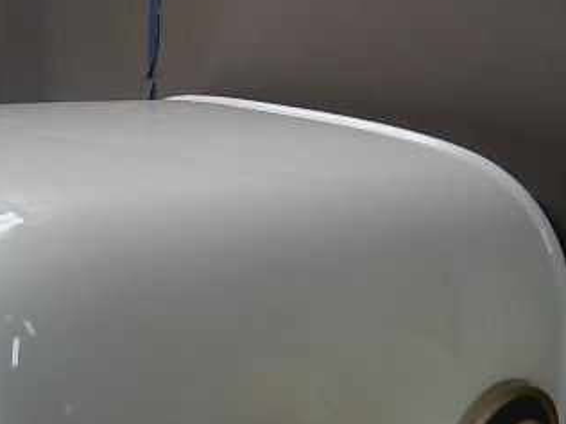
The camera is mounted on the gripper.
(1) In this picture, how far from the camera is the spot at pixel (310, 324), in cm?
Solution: 16.8 cm
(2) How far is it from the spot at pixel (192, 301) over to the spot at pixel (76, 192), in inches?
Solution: 1.3 in
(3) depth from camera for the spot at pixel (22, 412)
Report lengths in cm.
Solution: 13.8 cm
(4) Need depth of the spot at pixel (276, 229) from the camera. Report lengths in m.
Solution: 0.173 m
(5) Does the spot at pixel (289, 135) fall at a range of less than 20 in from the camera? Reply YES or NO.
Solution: YES
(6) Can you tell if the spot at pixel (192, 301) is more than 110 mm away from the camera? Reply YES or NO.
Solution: YES
